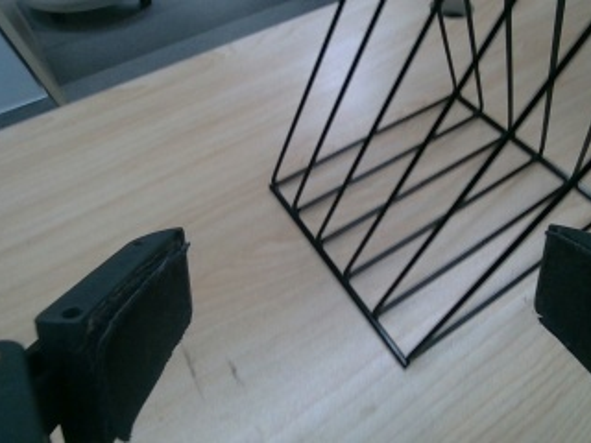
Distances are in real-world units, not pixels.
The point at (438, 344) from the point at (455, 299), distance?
3.2 centimetres
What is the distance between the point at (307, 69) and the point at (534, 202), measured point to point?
23.5 centimetres
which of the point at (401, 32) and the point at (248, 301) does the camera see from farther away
the point at (401, 32)
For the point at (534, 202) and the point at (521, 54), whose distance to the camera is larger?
the point at (521, 54)
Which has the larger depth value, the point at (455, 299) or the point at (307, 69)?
the point at (307, 69)
